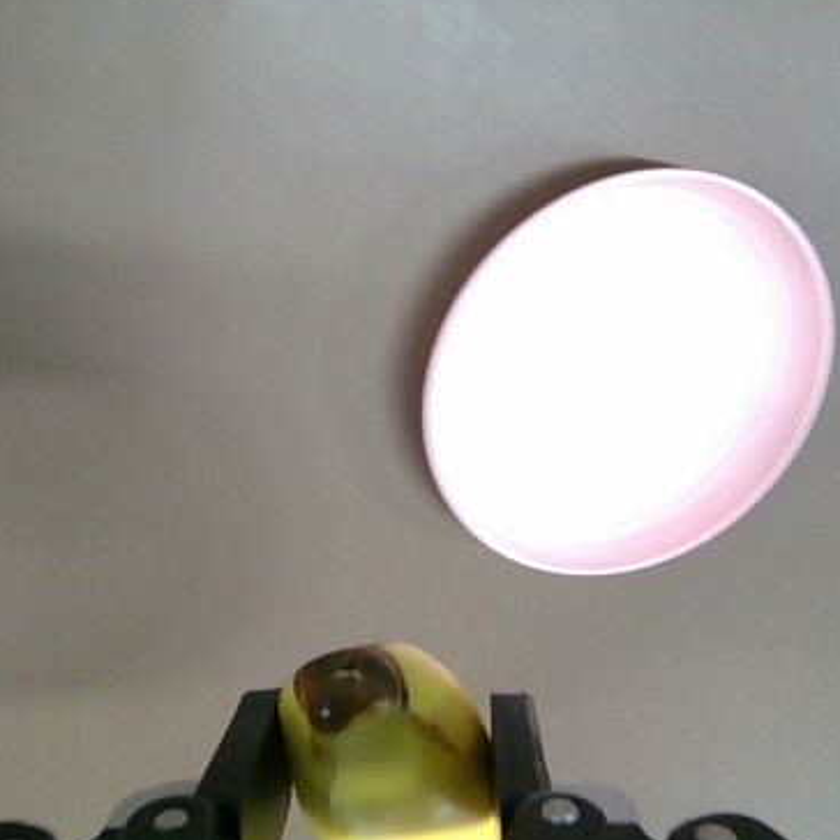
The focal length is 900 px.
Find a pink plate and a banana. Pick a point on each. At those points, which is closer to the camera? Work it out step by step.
Pink plate: at (628, 375), depth ≈ 41.2 cm
Banana: at (381, 728), depth ≈ 14.3 cm
Compare the depths: 14.3 < 41.2
Closer: banana
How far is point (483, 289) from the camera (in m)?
0.367
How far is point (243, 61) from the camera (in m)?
0.321
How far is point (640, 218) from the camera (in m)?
0.377
